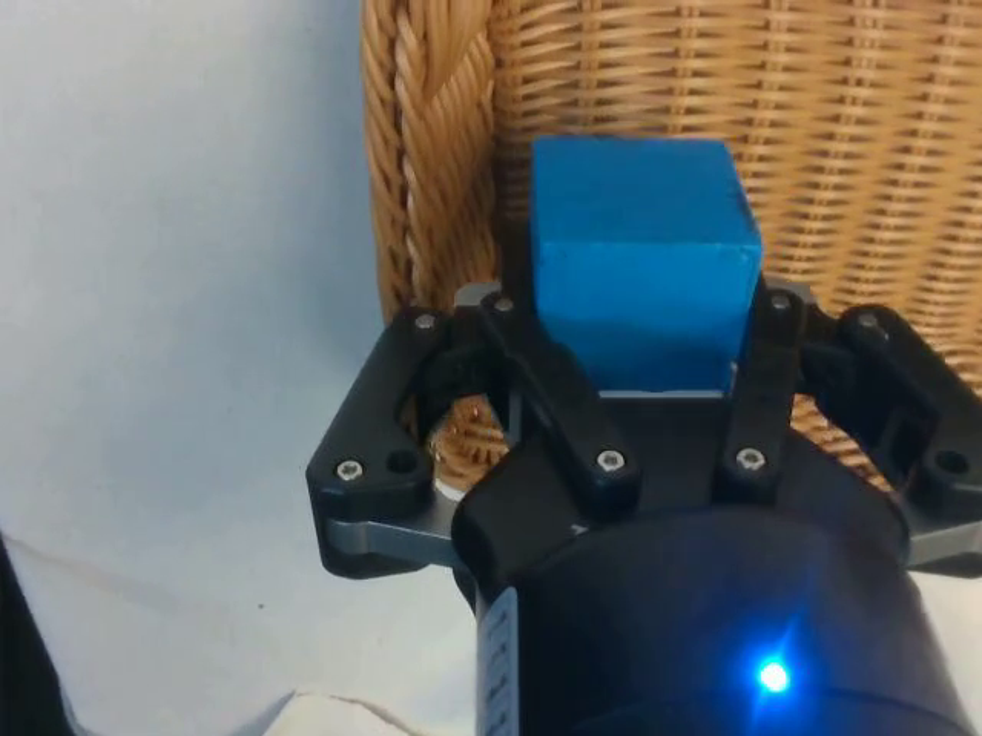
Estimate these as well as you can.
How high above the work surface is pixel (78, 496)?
0.0 centimetres.

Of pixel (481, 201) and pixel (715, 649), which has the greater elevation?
Pixel (715, 649).

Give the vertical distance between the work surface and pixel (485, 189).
1.9 centimetres.

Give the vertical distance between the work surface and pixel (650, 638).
21.0 centimetres.

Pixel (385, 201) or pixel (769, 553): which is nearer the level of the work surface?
Pixel (385, 201).

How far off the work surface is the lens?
26.7 centimetres.

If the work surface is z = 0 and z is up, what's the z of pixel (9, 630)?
0.0 centimetres.

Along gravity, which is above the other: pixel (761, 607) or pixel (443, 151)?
Pixel (761, 607).

